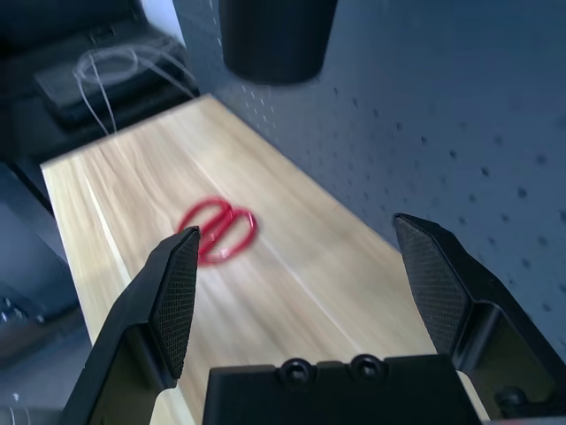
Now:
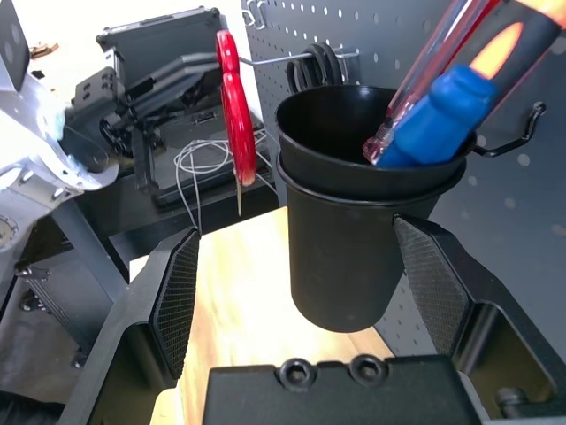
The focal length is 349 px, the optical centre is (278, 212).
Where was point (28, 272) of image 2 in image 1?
out of view
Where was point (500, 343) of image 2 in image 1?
on the gripper
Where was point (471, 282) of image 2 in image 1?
on the gripper
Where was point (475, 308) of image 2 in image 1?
on the gripper
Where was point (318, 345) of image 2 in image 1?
[259, 204]
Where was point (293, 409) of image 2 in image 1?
on the gripper
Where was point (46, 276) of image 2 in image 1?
out of view
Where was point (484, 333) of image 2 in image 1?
on the gripper
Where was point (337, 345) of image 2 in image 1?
[277, 201]
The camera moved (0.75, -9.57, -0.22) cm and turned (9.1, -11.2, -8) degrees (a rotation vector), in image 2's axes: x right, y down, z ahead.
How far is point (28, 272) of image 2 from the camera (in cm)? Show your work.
Match in image 1: out of view, so can't triangulate
Estimated depth ≈ 70.4 cm
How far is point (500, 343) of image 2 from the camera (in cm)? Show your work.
Match in image 1: it moves with the camera, so can't triangulate
Estimated depth ≈ 7.7 cm
